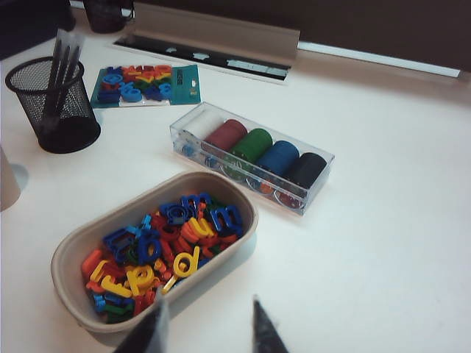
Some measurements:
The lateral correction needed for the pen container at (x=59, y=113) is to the left.
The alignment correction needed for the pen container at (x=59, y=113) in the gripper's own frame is 22.3 centimetres to the left and 7.3 centimetres down.
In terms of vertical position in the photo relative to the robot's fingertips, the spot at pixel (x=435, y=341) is further down.
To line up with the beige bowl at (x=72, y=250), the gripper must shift left.
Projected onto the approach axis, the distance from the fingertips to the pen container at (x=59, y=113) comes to 33.3 centimetres.
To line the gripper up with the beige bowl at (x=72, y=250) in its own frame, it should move 14.7 centimetres to the left and 13.7 centimetres down.
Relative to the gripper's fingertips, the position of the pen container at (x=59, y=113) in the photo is higher.
